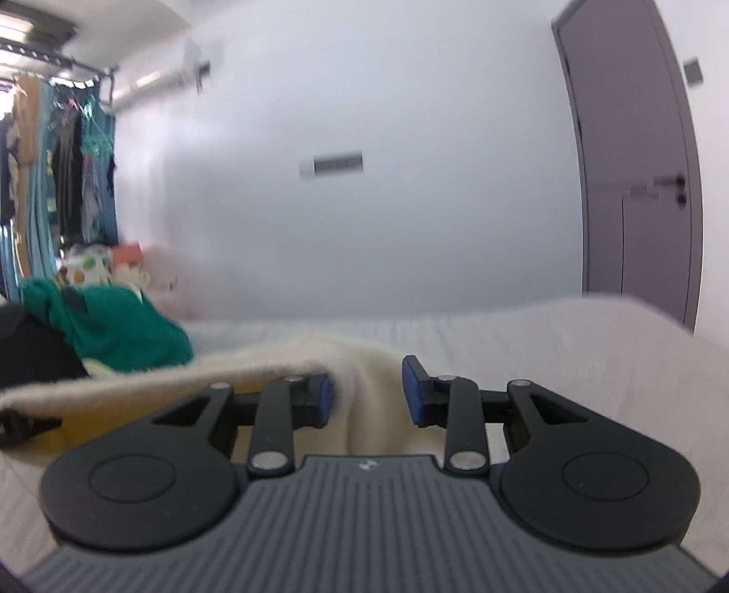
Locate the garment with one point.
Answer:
(255, 370)

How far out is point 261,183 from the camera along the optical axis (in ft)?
5.818

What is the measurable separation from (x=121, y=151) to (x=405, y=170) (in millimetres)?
2113

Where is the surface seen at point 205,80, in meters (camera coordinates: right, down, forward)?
(-1.076, -1.333, 1.679)

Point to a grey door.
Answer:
[638, 183]

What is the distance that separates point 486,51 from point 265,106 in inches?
50.90

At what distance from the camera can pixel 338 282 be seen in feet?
5.948

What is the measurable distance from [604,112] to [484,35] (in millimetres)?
783

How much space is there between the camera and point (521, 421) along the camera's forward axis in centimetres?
7.2

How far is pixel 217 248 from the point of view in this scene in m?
1.894

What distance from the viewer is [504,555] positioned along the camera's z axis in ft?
0.111

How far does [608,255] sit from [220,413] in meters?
1.769

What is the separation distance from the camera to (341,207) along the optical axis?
1.733 metres

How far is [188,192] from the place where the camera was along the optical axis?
6.089 ft

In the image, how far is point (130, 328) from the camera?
1.882 feet

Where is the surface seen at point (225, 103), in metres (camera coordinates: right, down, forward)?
(-0.901, -1.122, 1.703)

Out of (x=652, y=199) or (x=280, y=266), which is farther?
(x=280, y=266)

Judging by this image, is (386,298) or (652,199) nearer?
(652,199)
